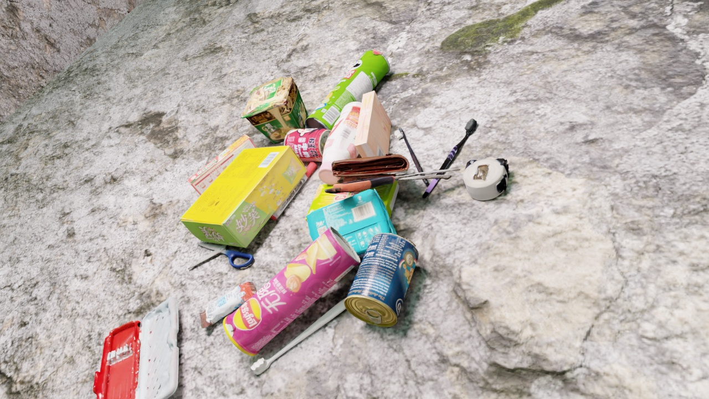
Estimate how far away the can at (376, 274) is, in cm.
71.1
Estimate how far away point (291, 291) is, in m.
0.71
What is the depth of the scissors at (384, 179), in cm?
81.3
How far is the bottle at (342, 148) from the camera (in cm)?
97.2
